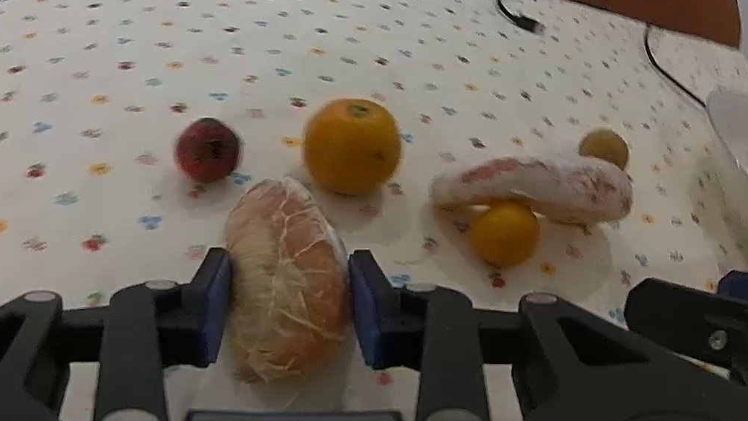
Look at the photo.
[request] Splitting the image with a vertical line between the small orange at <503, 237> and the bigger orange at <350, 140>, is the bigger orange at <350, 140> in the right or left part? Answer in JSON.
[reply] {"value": "left"}
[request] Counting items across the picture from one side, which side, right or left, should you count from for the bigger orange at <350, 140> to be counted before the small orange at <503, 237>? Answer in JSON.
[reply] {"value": "left"}
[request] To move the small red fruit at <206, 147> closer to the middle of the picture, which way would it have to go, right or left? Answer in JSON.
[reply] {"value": "right"}
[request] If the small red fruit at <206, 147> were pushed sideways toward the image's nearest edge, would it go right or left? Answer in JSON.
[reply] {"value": "left"}
